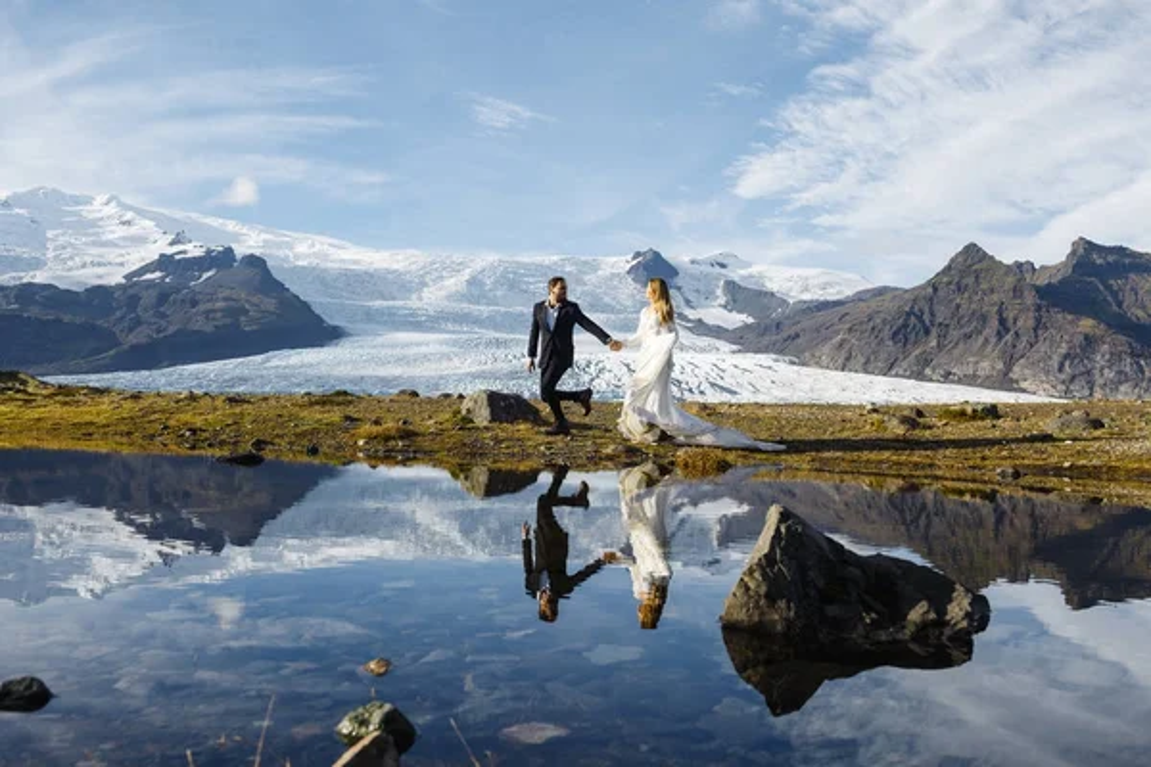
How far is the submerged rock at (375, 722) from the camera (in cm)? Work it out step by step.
Edges: (337, 724), (416, 737)
Real size ≈ 34.5 cm
Size in pixels = √((416 − 337)² + (737 − 724)²) = 80 px
Focal length ≈ 920 px
Depth = focal length × real size / size in pixels = 920 × 34.5 / 80 = 396.8 cm
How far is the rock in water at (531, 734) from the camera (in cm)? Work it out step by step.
Edges: (500, 733), (569, 733)
Real size ≈ 30.6 cm
Size in pixels = 569 − 500 = 69 px
Depth = focal length × real size / size in pixels = 920 × 30.6 / 69 = 408.0 cm
